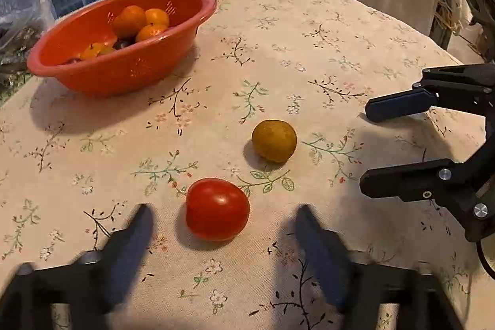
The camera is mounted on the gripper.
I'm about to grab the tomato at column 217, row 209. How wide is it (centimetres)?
3.1 cm.
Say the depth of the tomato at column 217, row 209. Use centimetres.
10.7 cm.
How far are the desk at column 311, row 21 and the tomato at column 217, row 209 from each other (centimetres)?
29.7 cm.
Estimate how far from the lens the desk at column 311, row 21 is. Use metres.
0.289 m.
